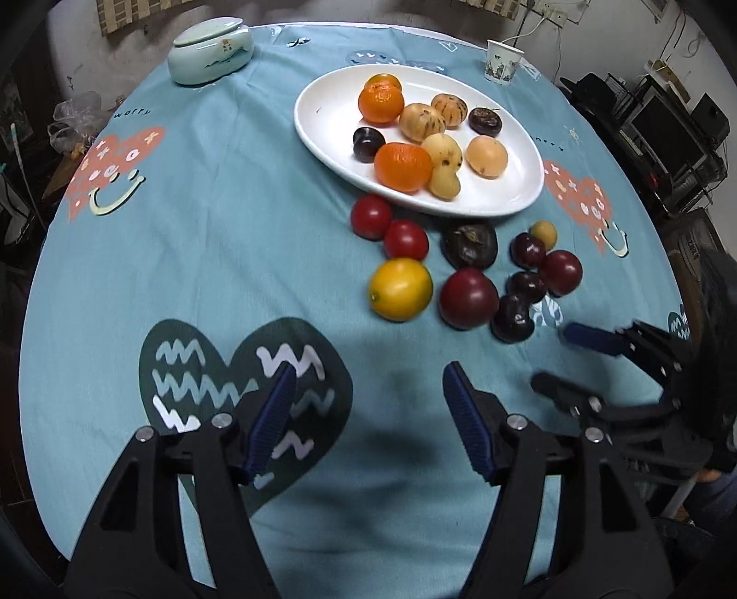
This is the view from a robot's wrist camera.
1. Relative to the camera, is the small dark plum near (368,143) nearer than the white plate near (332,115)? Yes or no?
yes
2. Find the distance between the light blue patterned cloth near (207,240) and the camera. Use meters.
0.181 m
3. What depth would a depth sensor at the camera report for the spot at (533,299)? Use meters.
0.189 m
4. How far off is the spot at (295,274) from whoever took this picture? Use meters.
0.183 m
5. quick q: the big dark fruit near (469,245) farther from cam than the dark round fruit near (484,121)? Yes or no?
no
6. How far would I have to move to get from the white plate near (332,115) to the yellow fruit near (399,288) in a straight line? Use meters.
0.206 m
